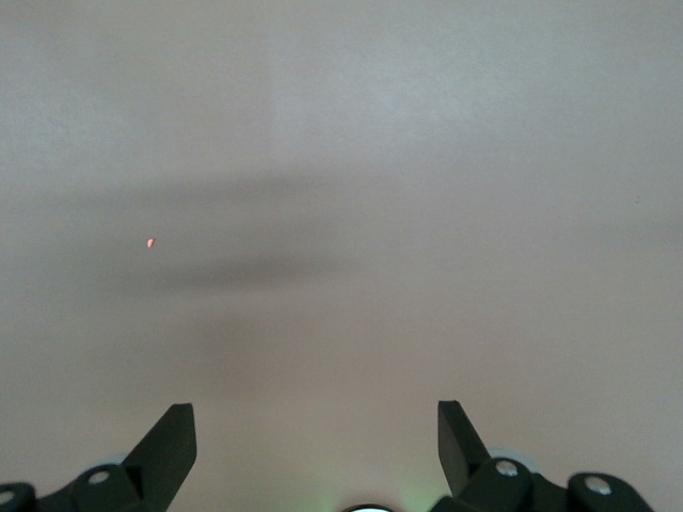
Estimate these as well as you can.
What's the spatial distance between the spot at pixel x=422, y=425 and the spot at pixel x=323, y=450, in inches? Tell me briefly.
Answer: Straight line: 6.3 inches.
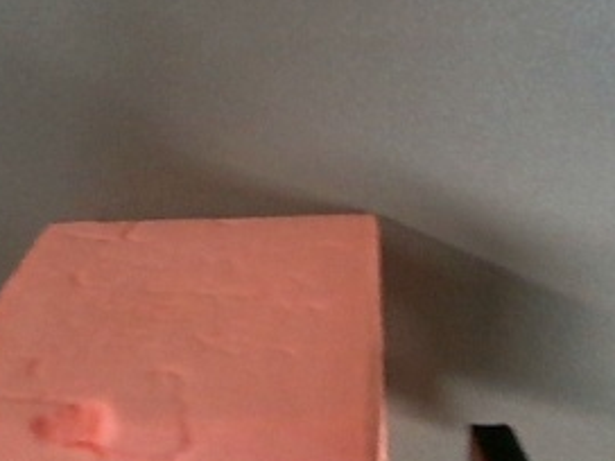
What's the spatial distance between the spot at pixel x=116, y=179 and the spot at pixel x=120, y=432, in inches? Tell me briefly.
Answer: Straight line: 2.4 inches.
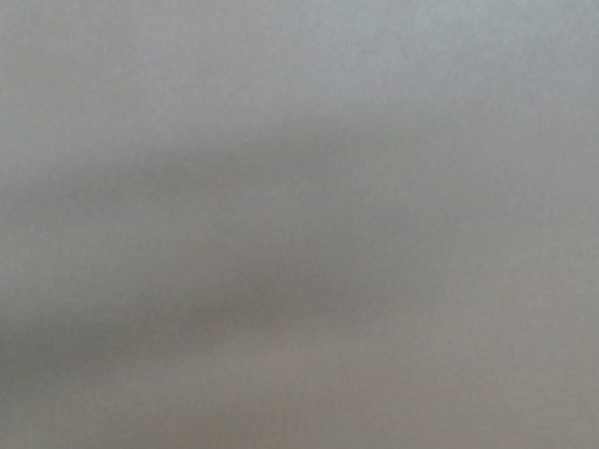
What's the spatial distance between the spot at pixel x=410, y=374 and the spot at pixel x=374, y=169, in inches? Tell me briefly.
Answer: Straight line: 6.3 inches.
